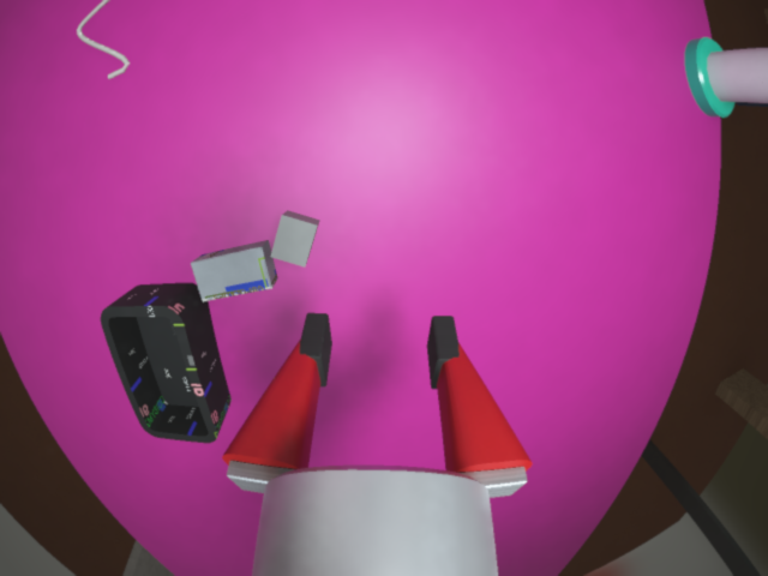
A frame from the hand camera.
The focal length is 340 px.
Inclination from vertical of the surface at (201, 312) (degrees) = 0
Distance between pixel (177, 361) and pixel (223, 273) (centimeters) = 10.2
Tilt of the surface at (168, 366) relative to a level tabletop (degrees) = 0
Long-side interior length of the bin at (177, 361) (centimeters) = 10.5
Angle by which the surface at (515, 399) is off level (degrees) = 0
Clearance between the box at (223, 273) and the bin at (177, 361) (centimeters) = 0.7
